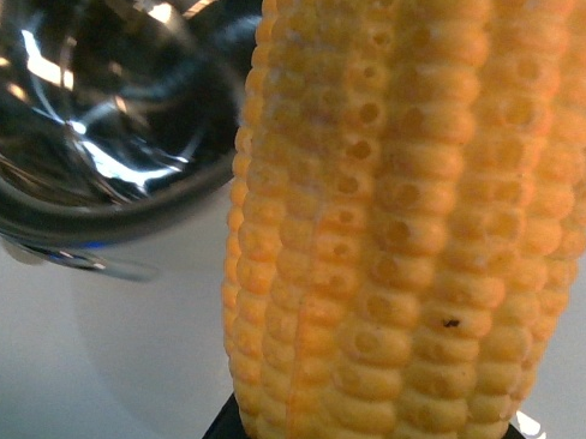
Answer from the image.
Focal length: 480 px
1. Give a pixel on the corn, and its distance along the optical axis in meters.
(x=430, y=227), 0.056 meters
